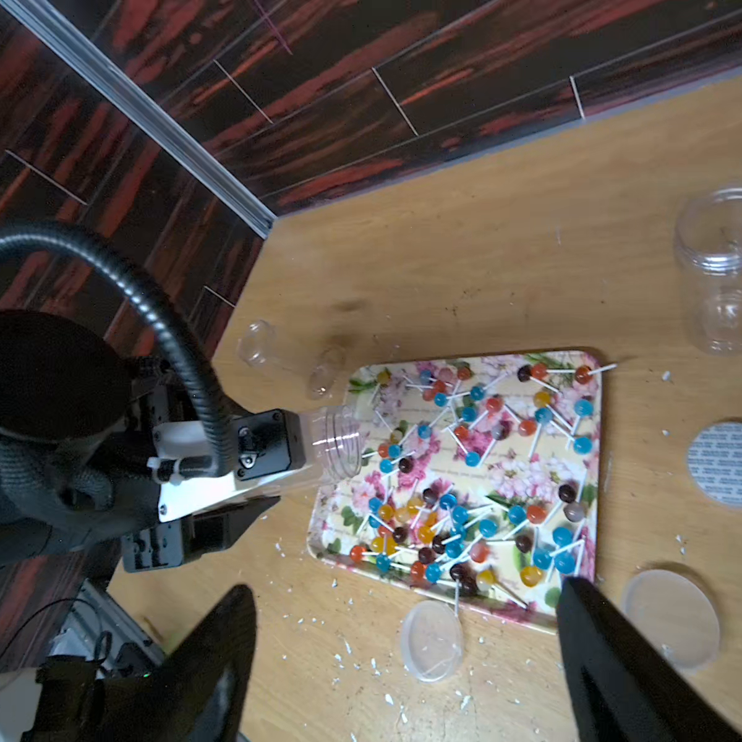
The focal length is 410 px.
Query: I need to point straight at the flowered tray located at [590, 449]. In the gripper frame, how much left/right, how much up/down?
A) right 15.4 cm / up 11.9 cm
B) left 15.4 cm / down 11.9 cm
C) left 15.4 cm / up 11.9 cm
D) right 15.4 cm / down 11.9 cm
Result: D
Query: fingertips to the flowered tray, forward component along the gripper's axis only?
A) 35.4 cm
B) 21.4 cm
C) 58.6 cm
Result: B
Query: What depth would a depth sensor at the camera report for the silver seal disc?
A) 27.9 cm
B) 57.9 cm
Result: A
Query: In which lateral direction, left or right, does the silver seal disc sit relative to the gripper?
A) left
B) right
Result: B
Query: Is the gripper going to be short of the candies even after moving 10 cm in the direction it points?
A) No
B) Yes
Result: B
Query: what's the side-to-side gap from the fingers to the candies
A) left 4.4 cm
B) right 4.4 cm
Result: B
